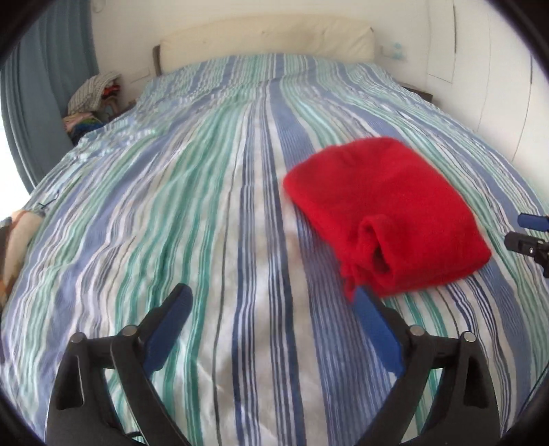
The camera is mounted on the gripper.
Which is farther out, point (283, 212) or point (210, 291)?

point (283, 212)

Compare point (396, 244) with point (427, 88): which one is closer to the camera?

point (396, 244)

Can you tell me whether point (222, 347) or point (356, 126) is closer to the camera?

point (222, 347)

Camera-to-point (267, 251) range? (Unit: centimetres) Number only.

19.7

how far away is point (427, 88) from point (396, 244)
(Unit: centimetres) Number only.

221.0

